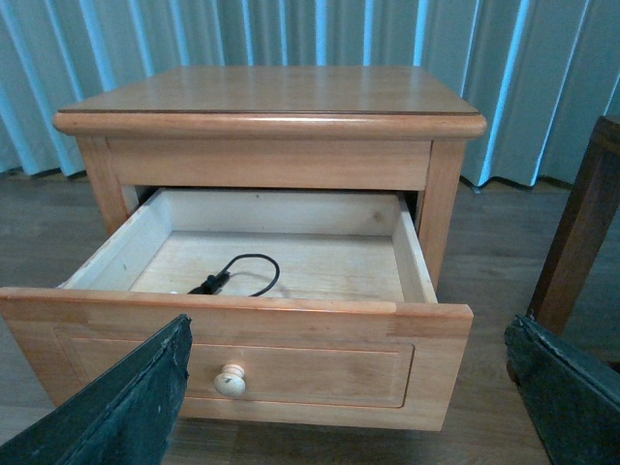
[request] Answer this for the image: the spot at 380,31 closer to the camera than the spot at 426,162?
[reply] no
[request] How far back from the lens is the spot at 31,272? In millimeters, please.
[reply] around 1026 millimeters
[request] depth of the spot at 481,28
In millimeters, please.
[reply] around 1174 millimeters
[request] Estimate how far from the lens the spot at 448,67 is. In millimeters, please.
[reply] around 1207 millimeters
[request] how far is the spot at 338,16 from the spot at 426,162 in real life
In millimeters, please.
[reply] around 931 millimeters
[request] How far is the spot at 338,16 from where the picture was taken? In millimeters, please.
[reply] around 1159 millimeters
